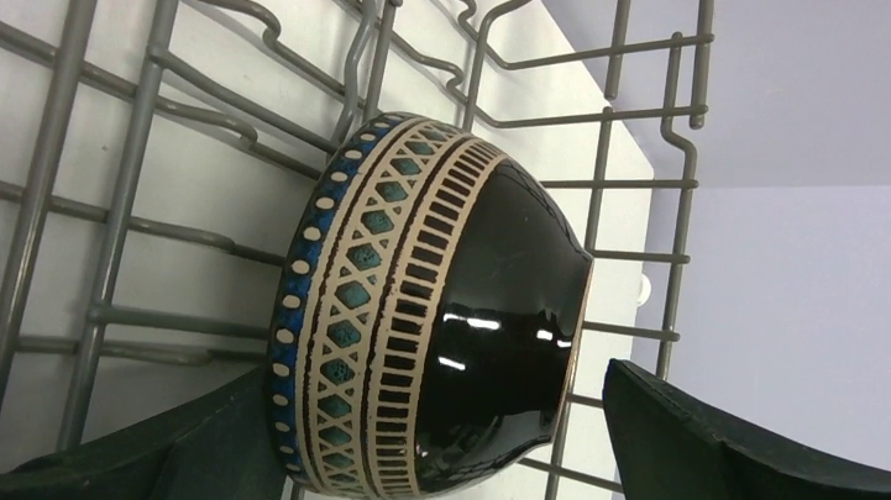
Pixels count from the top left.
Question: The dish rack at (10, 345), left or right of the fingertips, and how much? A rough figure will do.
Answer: left 9 centimetres

